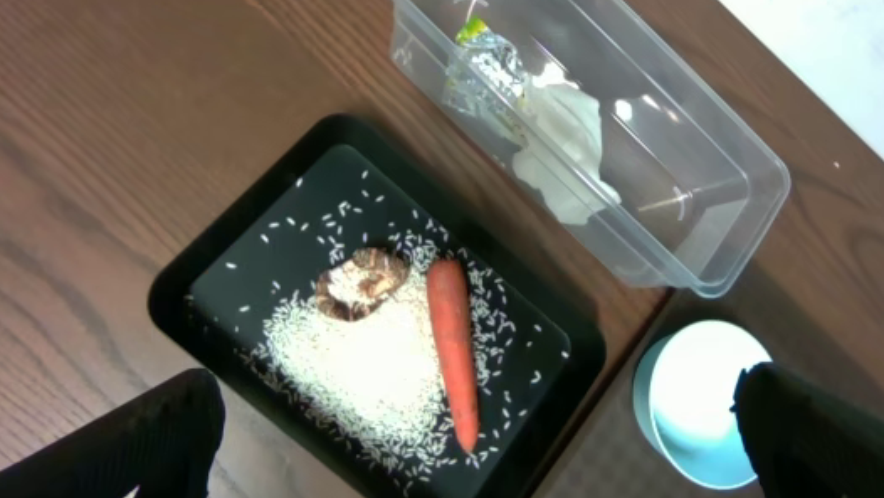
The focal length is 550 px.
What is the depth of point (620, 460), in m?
0.43
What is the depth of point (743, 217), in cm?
42.0
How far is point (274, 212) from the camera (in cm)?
39.4
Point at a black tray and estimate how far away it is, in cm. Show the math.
Pixel: (345, 160)
Edges: (236, 201), (540, 467)
Size in pixels = sqrt((540 - 236)**2 + (467 - 201)**2) = 404 px
True size ~ 28.9 cm
Distance from the camera = focal length * true size / size in pixels = 550 * 28.9 / 404 = 39.3 cm
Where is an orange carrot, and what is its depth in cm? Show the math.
Pixel: (449, 300)
Edges: (443, 259), (467, 451)
Size in pixels = sqrt((467 - 443)**2 + (451 - 259)**2) = 193 px
True size ~ 13.6 cm
Distance from the camera = focal length * true size / size in pixels = 550 * 13.6 / 193 = 38.8 cm
